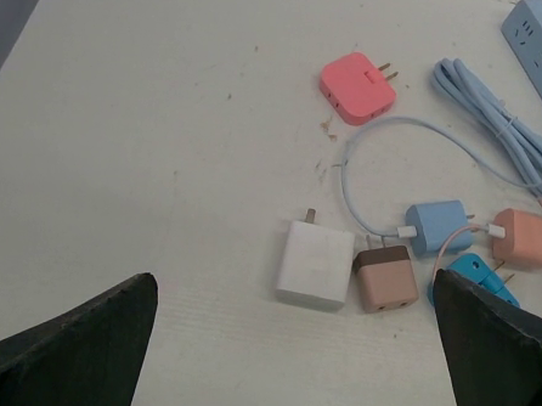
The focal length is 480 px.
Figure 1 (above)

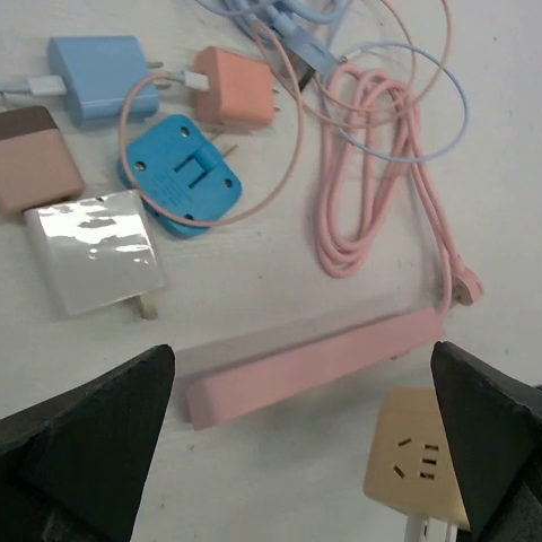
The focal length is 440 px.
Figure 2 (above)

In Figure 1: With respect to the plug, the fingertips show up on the left side of the frame.
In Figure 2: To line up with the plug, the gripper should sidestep left.
